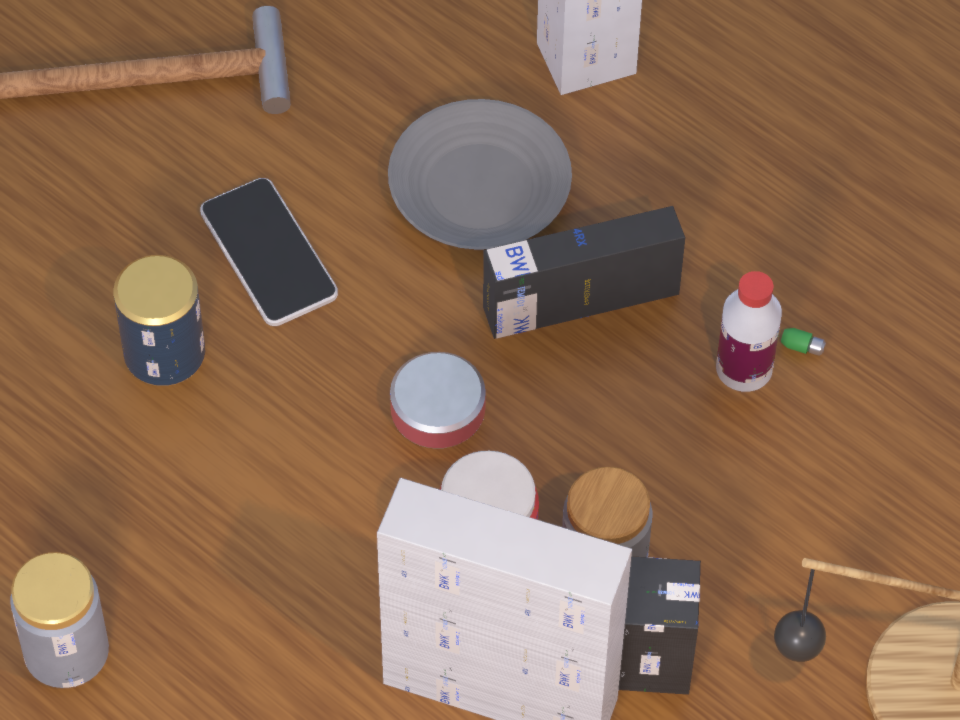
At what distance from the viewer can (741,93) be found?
308.3 centimetres

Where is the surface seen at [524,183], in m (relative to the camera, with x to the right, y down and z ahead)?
(0.042, -0.166, 3.020)

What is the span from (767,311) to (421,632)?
1.436 feet

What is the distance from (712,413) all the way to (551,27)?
414 millimetres

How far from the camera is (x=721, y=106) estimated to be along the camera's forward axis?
307.4 cm

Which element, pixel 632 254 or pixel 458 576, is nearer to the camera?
pixel 458 576

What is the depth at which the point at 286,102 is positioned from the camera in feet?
10.016

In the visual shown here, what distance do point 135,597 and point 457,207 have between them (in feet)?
1.622

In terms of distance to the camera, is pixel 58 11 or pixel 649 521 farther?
pixel 58 11

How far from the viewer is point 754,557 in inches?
110.84

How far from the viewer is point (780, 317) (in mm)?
2835

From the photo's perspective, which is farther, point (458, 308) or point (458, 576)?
point (458, 308)

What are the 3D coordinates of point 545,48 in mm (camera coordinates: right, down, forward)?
(63, -298, 3085)

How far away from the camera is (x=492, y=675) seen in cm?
266.2

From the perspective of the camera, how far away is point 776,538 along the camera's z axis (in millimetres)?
2826

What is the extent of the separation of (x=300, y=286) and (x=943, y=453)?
0.603 m

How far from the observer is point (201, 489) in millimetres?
2848
